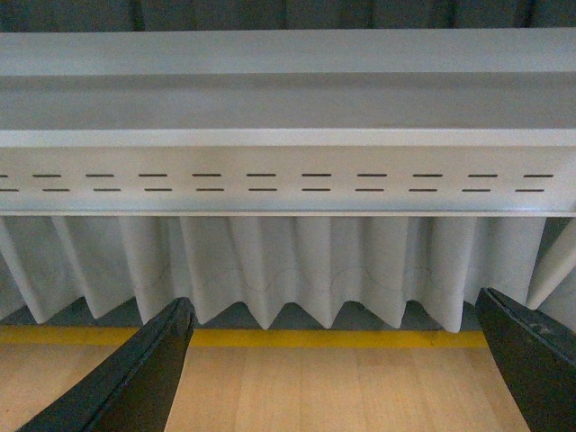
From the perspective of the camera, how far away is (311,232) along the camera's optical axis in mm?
685

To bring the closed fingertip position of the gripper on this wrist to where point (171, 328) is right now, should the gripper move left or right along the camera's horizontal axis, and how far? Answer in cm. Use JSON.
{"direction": "left", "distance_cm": 3.6}

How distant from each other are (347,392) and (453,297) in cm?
26.8

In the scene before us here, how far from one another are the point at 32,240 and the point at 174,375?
82.0 cm

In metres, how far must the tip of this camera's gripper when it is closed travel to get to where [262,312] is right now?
0.651

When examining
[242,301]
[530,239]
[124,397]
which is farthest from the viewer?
[242,301]

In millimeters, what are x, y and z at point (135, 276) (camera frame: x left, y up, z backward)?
(301, -111, -703)

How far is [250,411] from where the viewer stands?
25.14 inches

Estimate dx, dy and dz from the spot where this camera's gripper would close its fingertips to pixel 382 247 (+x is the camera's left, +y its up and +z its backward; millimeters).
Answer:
(-176, -32, -604)

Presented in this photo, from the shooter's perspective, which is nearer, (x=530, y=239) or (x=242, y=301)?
(x=530, y=239)

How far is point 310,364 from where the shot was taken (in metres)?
0.698

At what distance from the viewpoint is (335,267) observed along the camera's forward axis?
751 mm

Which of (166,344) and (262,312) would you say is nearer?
(166,344)

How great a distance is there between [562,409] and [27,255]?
88.3 centimetres

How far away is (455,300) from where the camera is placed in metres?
0.688

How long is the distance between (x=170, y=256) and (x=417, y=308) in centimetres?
53.0

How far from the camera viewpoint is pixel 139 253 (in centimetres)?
70.2

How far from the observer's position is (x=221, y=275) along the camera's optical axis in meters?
0.757

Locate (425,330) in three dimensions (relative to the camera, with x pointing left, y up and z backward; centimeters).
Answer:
(-28.0, -22.6, -72.9)

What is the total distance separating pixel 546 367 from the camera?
0.244 feet

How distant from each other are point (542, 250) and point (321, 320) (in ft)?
1.452

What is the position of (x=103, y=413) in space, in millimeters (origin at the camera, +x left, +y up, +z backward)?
(32, -34, -62)

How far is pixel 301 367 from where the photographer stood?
27.34 inches

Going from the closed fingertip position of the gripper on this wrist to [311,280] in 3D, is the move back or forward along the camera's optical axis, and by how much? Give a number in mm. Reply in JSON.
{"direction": "forward", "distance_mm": 632}

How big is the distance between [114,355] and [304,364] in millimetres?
675

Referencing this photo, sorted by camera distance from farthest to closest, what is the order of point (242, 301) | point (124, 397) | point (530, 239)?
point (242, 301), point (530, 239), point (124, 397)
